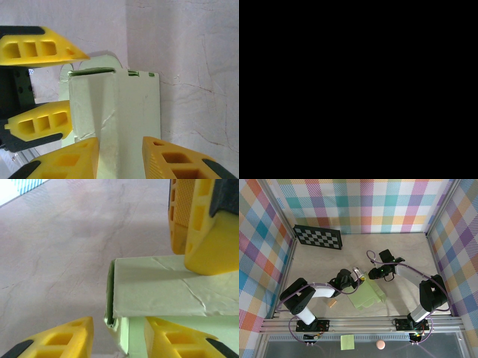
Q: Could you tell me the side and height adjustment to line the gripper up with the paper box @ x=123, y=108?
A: 2mm to the right and 20mm up in the end effector's frame.
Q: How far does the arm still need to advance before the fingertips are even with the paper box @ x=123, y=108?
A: 12mm.
